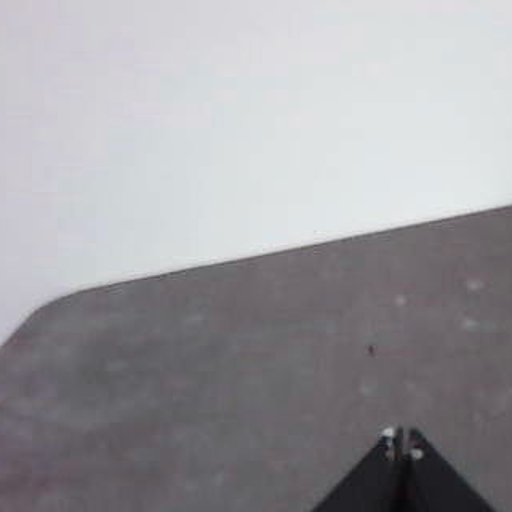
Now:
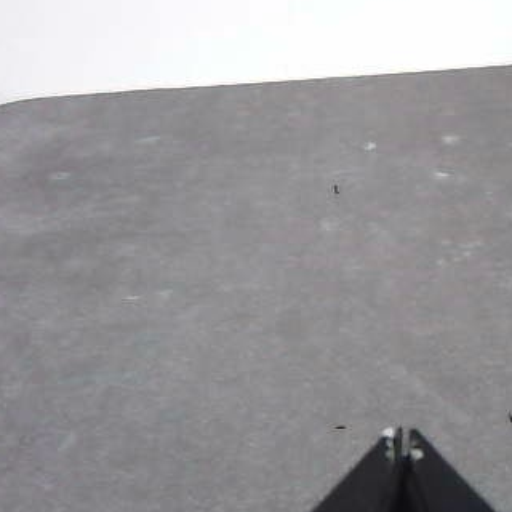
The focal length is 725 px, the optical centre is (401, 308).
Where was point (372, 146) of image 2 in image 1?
[402, 301]
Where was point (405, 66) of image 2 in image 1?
[425, 216]
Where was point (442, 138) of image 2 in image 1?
[467, 285]
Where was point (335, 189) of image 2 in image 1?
[370, 350]
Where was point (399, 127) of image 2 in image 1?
[425, 278]
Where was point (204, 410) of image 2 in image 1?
out of view
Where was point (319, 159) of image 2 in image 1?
[353, 320]
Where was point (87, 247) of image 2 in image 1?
[144, 436]
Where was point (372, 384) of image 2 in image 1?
out of view
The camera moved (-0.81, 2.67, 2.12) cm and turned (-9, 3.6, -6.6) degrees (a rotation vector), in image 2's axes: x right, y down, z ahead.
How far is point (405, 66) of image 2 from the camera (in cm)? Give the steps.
Match in image 1: (425, 216)
Lens distortion: small
With the camera's turn undone = (425, 216) rotated by (9, -3.6, 6.6) degrees = (397, 98)
Parallax in y = 98 - 66 = 32 px
Pixels from centre = 98 - 308 = -210 px
Depth = (focal length * move down - pixels from centre * move ahead) / parallax = (725 * 2.67 - (-210) * 2.12) / 32 = (1935.75 - (-445.2)) / 32 = 2380.95 / 32 = 74.4 cm
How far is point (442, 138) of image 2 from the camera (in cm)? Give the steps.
Match in image 1: (467, 285)
Lens distortion: small
With the camera's turn undone = (467, 285) rotated by (9, -3.6, 6.6) degrees = (431, 175)
Parallax in y = 175 - 138 = 37 px
Pixels from centre = 175 - 308 = -133 px
Depth = (focal length * move down - pixels from centre * move ahead) / parallax = (725 * 2.67 - (-133) * 2.12) / 37 = (1935.75 - (-281.96)) / 37 = 2217.71 / 37 = 59.9 cm
